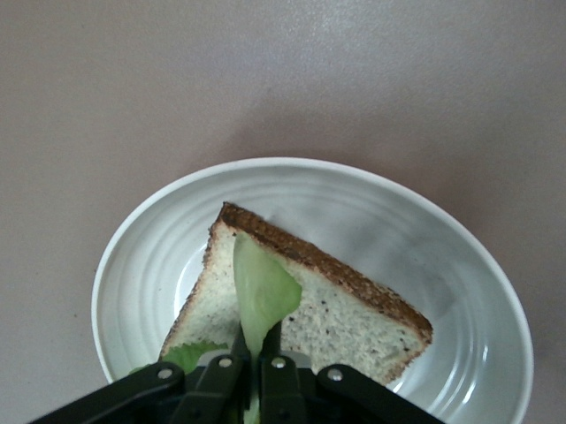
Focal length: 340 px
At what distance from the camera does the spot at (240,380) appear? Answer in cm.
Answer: 11.6
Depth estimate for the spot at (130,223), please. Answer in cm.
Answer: 14.7
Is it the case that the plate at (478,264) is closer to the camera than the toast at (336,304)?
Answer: yes
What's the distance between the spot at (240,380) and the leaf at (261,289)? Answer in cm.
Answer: 3.2
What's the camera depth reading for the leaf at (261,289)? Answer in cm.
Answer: 12.8
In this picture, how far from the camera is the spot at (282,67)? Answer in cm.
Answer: 13.8
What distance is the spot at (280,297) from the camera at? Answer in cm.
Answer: 13.1
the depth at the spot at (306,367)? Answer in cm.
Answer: 12.2
